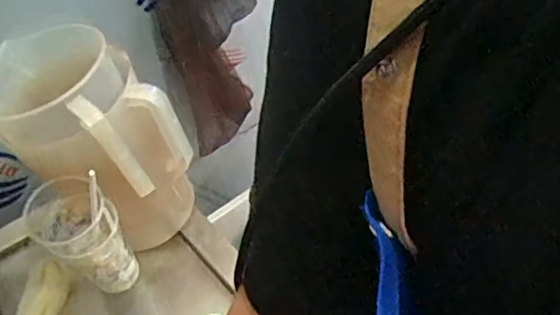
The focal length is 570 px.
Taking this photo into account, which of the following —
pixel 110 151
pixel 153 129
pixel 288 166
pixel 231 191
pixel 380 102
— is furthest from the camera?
pixel 231 191

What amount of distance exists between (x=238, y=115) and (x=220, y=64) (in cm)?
11.6

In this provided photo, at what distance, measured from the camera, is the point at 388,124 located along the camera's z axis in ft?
0.74

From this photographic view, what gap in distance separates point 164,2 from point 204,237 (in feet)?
1.51

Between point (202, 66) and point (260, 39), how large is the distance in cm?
12.5

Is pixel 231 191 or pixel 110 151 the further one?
pixel 231 191

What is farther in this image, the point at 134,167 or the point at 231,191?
the point at 231,191

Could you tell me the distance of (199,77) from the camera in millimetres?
1150

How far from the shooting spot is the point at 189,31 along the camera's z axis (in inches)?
43.02

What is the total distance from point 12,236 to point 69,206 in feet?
0.70

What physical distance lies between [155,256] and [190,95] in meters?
0.41

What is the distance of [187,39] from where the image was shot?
43.36 inches

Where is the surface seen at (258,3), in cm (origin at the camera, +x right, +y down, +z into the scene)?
(-3.7, -27.9, 107.2)

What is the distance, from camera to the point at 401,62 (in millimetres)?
214

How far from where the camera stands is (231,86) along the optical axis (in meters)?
1.19

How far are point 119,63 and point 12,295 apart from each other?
0.42 meters

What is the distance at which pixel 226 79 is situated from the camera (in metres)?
1.18

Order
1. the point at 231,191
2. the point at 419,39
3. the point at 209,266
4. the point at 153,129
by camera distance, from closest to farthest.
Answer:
the point at 419,39
the point at 153,129
the point at 209,266
the point at 231,191

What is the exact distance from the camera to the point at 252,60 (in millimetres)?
1164

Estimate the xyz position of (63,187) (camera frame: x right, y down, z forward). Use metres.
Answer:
(-0.270, 0.039, 0.731)

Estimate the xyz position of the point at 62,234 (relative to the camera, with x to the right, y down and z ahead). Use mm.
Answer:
(-288, 104, 773)

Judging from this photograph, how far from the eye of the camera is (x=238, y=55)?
1.15 m

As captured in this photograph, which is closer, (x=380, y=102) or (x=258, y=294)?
(x=380, y=102)
